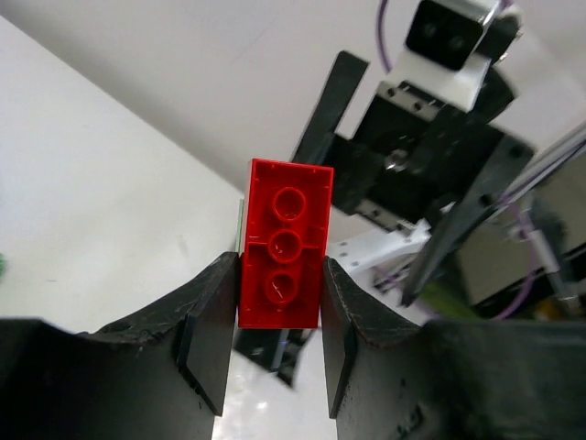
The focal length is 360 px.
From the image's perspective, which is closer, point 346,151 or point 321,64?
point 346,151

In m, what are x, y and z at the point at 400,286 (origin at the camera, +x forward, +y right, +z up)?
(0.918, 0.275, -0.161)

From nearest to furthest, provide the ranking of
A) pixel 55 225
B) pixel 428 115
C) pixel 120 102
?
pixel 428 115 < pixel 55 225 < pixel 120 102

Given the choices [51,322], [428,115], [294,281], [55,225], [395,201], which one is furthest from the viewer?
[55,225]

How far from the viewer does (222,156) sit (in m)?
0.804

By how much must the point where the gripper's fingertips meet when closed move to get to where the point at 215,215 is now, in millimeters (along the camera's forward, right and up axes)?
(548, -144, 31)

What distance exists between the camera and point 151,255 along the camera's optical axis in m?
0.549

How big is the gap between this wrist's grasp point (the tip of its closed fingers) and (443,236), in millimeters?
103

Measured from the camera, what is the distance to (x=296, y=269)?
14.2cm

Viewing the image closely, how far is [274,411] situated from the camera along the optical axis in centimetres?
47.5

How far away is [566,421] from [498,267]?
13.010 feet

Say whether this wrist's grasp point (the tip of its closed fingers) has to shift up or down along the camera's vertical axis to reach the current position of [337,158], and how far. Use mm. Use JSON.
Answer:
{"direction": "up", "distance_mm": 62}

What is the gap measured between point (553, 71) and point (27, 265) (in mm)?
816

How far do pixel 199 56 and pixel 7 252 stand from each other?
47.7cm

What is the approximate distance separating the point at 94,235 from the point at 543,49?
745 millimetres

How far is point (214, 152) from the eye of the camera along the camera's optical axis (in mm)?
804

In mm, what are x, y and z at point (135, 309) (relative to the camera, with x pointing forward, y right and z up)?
(480, -212, -115)

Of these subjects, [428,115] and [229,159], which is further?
[229,159]

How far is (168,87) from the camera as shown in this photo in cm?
74.4

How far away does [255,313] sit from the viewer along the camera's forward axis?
85mm

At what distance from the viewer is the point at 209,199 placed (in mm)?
715

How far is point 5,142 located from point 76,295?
26.7 centimetres

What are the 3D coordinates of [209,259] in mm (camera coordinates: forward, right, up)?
(616, -144, -62)

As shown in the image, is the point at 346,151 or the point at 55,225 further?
the point at 55,225

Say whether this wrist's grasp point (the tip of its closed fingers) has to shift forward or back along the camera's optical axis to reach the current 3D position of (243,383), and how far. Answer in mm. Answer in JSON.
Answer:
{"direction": "back", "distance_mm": 90}

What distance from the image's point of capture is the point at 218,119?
29.85 inches

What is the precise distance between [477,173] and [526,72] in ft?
1.682
